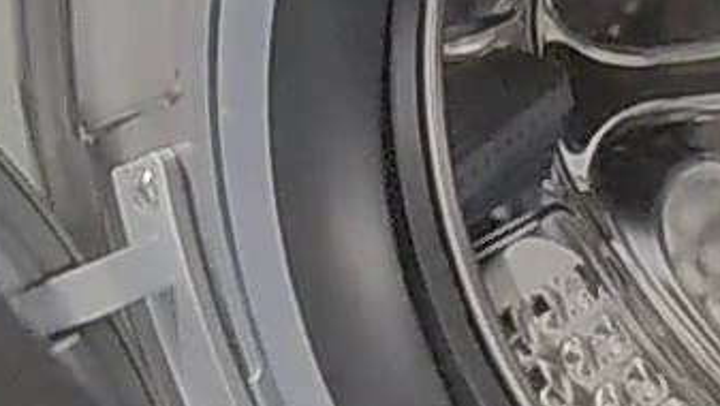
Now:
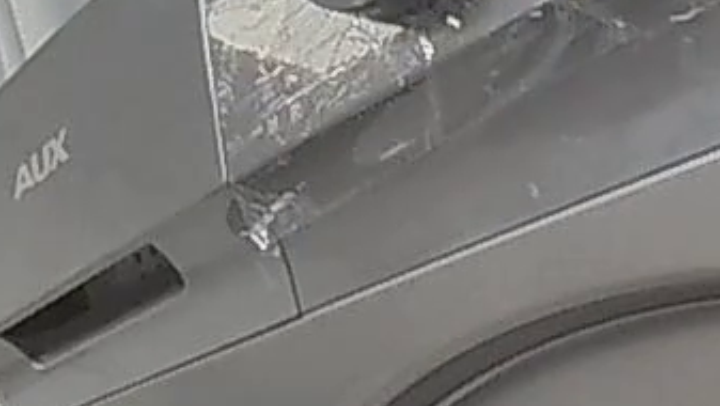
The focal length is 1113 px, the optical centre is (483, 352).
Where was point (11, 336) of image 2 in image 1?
out of view
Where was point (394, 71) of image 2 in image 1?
out of view
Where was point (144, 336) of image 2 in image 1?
out of view
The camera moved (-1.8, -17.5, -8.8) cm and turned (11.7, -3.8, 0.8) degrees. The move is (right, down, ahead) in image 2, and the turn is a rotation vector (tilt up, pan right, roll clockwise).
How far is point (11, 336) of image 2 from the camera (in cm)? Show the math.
Same point in image 1: out of view, so can't triangulate
Depth by eye ≈ 39.5 cm
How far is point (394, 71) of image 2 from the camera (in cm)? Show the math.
Same point in image 1: out of view, so can't triangulate
Depth by eye ≈ 24.3 cm
